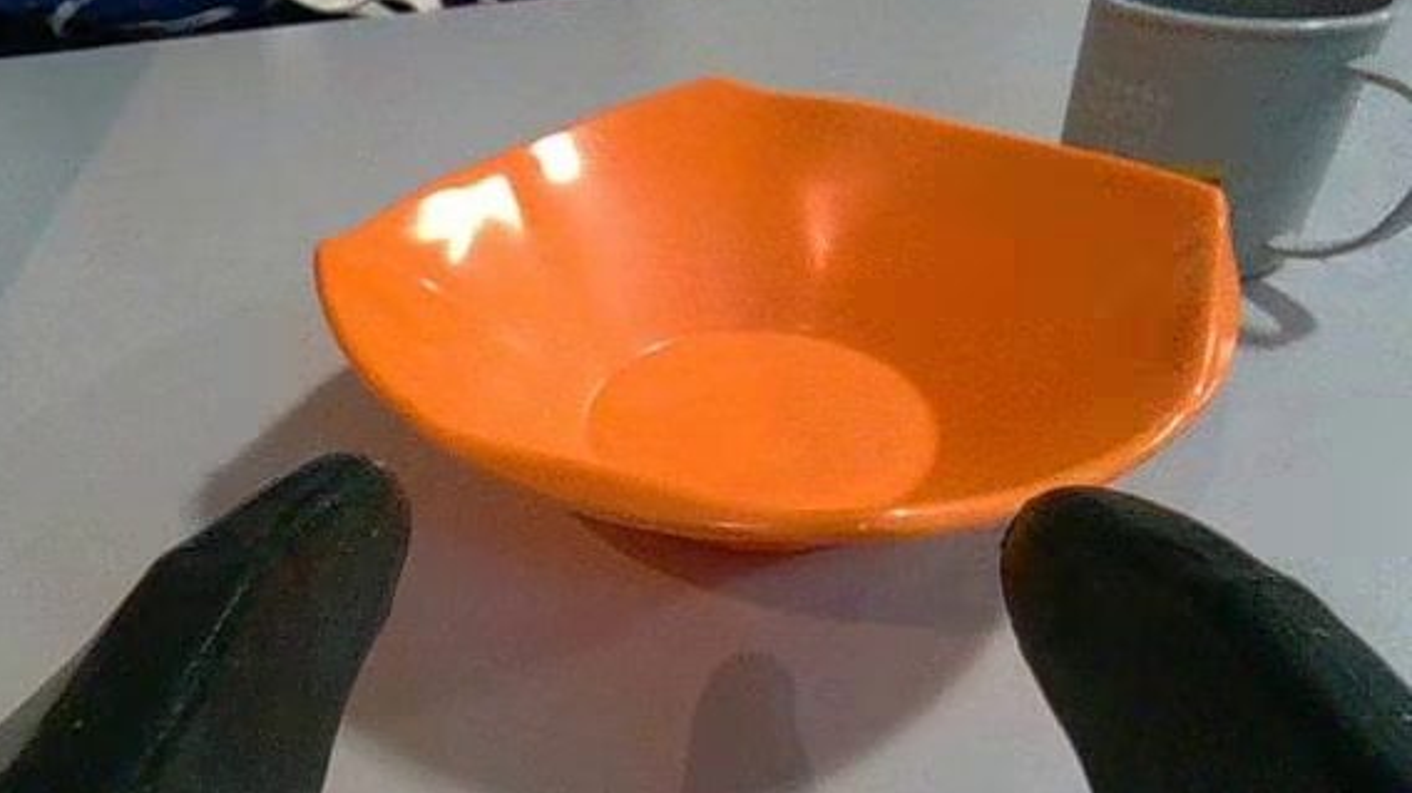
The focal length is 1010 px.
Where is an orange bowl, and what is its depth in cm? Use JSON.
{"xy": [779, 314], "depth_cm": 28.8}
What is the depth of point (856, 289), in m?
0.28
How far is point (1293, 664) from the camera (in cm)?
6.7
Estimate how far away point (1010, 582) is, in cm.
10.1
